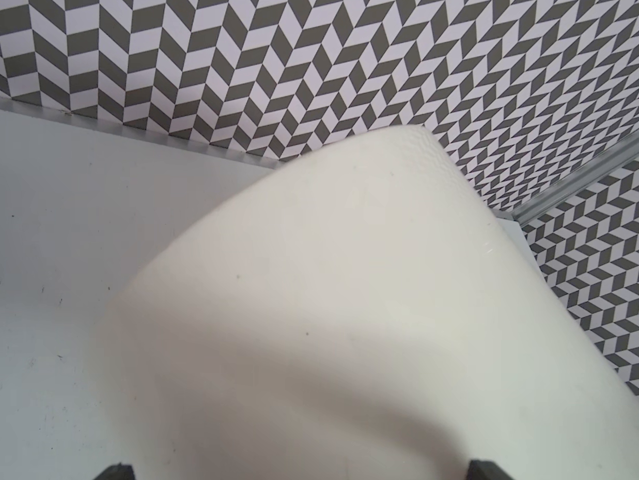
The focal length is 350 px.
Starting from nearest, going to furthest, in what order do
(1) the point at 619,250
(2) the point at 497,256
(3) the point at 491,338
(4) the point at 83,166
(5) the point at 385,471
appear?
1. (5) the point at 385,471
2. (3) the point at 491,338
3. (2) the point at 497,256
4. (4) the point at 83,166
5. (1) the point at 619,250

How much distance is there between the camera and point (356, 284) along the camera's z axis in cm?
10.9

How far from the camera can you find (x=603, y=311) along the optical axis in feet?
2.356

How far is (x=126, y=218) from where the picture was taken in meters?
0.327

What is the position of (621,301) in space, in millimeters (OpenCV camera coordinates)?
(547, 108, 699)

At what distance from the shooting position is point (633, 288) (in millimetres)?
687

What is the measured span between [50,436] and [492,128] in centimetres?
64.3

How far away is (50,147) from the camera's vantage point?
1.043 feet

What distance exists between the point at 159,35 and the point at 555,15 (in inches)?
16.65

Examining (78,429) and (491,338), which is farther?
(78,429)

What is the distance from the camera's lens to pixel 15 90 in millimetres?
321

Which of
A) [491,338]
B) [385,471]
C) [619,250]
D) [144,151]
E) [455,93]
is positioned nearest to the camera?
[385,471]

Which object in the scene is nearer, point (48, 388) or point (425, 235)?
point (425, 235)

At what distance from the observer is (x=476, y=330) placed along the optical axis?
0.399ft

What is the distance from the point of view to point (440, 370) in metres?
0.109

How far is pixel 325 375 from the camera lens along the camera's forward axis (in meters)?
0.102

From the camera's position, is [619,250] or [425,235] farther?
[619,250]

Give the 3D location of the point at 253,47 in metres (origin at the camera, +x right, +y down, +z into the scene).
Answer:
(-0.069, -0.181, 0.364)

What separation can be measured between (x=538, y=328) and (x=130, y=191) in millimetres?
354

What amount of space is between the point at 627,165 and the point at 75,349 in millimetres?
898

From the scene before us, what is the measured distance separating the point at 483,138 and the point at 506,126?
32 mm

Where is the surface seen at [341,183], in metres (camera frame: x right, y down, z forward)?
(0.007, -0.017, 0.122)

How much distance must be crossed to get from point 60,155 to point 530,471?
0.406 metres
